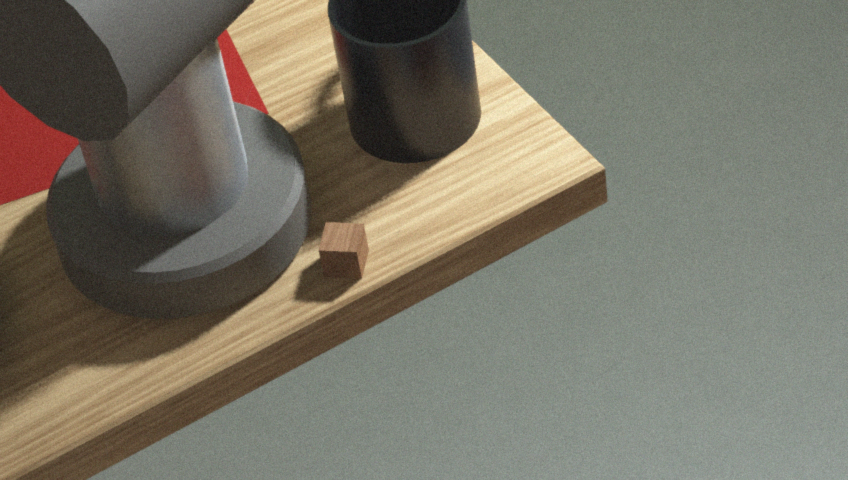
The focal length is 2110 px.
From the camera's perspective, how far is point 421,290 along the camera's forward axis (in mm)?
1114

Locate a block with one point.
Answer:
(343, 250)

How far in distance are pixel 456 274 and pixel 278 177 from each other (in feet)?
0.35

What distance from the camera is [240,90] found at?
121.1cm

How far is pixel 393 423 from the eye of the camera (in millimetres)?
2214

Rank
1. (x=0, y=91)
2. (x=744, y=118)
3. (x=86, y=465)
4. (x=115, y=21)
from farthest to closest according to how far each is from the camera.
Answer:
(x=744, y=118) > (x=0, y=91) > (x=86, y=465) > (x=115, y=21)

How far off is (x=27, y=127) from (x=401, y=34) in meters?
0.22

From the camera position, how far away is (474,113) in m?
1.16

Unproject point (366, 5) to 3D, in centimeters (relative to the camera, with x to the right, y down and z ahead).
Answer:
(-3.2, -12.9, 115.6)

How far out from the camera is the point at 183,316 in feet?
3.56

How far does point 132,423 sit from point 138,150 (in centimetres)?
13.7

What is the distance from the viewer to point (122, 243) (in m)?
1.08

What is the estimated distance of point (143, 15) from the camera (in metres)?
0.96

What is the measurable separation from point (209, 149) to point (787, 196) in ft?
4.64

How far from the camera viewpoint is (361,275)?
1096 mm

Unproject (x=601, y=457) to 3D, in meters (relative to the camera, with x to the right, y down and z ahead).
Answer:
(0.181, 0.222, 2.151)

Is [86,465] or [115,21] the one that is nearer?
[115,21]

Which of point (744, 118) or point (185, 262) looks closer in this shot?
point (185, 262)
